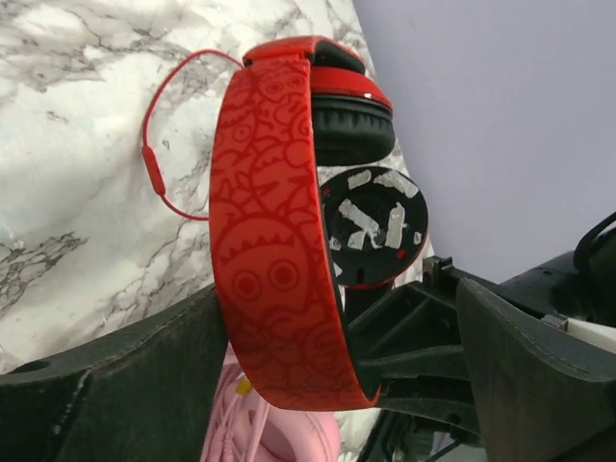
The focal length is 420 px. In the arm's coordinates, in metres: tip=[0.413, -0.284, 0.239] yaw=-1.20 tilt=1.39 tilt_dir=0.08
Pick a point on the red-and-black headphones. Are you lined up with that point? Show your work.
Red-and-black headphones: at (305, 113)
Going straight down, the gripper lands at: (58, 332)
Gap right in the picture ≈ -0.040 m, after correcting for the viewing angle (in raw pixels, the point is right of the landing spot)
Gap up in the picture ≈ 0.044 m
Picture right, in the arm's axes = (cos(yaw), sin(yaw)) = (cos(-1.20), sin(-1.20)) = (0.362, -0.932)
Picture up, in the arm's axes = (-sin(yaw), cos(yaw)) = (0.932, 0.362)
Move = gap right * picture right + gap up * picture up = -0.040 * (0.362, -0.932) + 0.044 * (0.932, 0.362) = (0.027, 0.053) m
New position = tip + move = (0.413, -0.284) + (0.027, 0.053) = (0.440, -0.231) m
Length of the move = sqrt(0.027^2 + 0.053^2) = 0.059 m
Lined up (within 0.02 m)? 0.059 >= 0.02, so no
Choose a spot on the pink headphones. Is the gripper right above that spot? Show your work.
Pink headphones: at (257, 432)
Going straight down, the gripper lands at: (58, 332)
Gap right in the picture ≈ 0.104 m
Gap up in the picture ≈ -0.060 m
Picture right, in the arm's axes = (cos(yaw), sin(yaw)) = (cos(-1.20), sin(-1.20)) = (0.362, -0.932)
Picture up, in the arm's axes = (-sin(yaw), cos(yaw)) = (0.932, 0.362)
Move = gap right * picture right + gap up * picture up = 0.104 * (0.362, -0.932) + (-0.060) * (0.932, 0.362) = (-0.018, -0.119) m
New position = tip + move = (0.413, -0.284) + (-0.018, -0.119) = (0.395, -0.403) m
Length of the move = sqrt((-0.018)^2 + (-0.119)^2) = 0.120 m
Lined up (within 0.02 m)? 0.120 >= 0.02, so no
